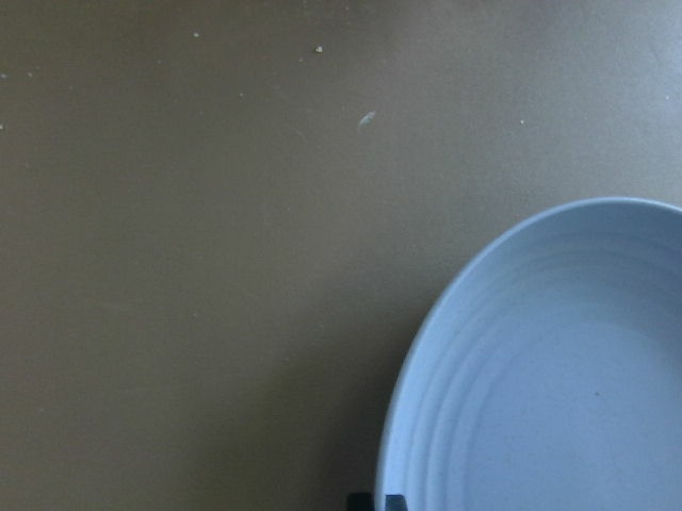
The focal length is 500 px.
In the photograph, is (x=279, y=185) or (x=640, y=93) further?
(x=640, y=93)

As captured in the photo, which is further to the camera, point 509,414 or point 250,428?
point 509,414

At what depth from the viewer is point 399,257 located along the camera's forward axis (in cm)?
19.6

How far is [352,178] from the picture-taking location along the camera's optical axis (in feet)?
0.65

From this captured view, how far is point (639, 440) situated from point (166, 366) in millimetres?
186

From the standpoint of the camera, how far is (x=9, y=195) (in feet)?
0.54

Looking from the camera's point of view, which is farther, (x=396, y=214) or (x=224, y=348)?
(x=396, y=214)

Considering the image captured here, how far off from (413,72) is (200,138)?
0.316 feet

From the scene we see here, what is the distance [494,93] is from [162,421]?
0.19m

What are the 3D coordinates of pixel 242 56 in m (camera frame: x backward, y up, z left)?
(-0.196, 0.080, 0.039)

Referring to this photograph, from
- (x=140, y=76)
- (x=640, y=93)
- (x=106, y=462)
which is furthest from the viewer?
(x=640, y=93)

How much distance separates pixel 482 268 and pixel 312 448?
0.09m

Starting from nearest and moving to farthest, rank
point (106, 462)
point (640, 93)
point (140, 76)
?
point (106, 462) → point (140, 76) → point (640, 93)

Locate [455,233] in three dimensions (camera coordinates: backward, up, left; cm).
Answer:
(-20.5, 1.0, -4.7)

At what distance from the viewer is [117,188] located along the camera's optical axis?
6.82 inches

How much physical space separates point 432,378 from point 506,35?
0.539 feet

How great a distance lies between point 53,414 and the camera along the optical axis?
15.4cm

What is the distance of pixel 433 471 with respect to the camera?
0.18 meters

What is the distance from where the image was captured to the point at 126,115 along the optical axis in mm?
179

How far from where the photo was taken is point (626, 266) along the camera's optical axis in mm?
206

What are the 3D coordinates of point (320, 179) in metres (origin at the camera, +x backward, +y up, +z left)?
(-0.194, 0.031, 0.008)

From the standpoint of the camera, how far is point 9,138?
0.17 meters
